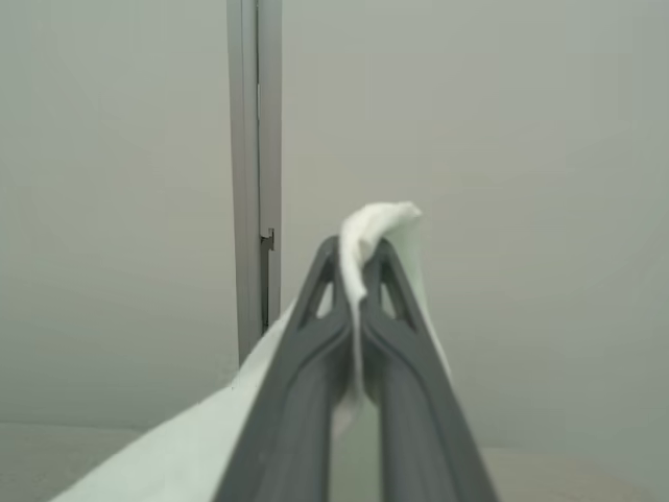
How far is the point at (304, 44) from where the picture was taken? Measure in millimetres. I'd estimate 636 millimetres.
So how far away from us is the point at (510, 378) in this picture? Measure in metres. Somewhere near 0.782 metres.
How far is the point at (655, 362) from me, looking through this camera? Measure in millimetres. Estimated at 747 millimetres.
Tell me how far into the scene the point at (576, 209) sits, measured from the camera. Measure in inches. About 26.6 inches.
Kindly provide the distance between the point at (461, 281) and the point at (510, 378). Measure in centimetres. Close to 18.2 centimetres.
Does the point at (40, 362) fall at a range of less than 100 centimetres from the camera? Yes
